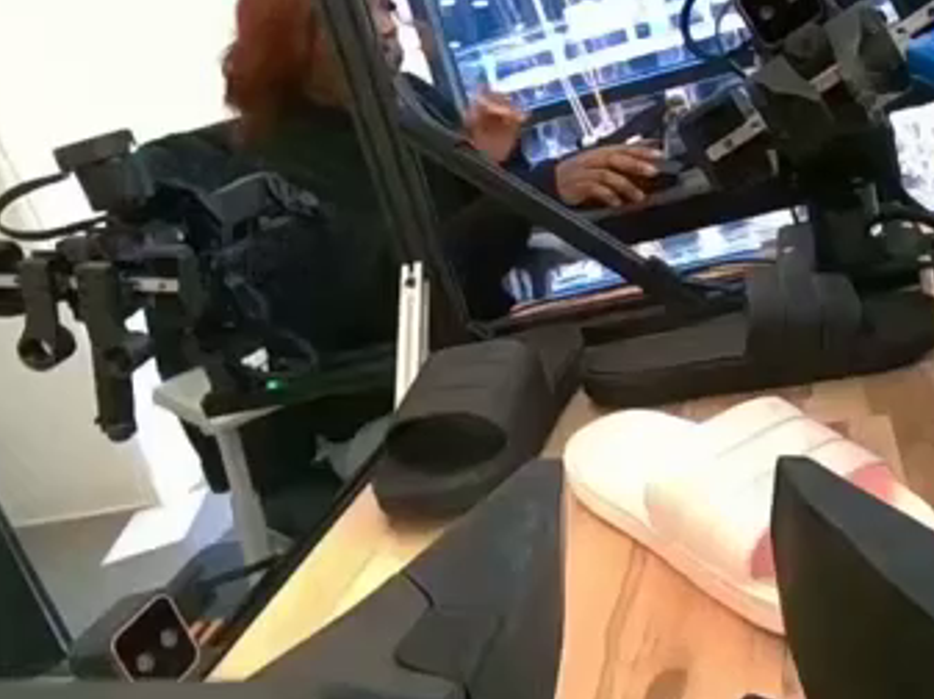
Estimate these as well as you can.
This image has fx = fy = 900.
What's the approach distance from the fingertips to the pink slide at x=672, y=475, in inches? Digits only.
11.5
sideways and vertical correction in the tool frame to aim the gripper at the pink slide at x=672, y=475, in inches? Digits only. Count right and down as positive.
(1.0, 6.3)
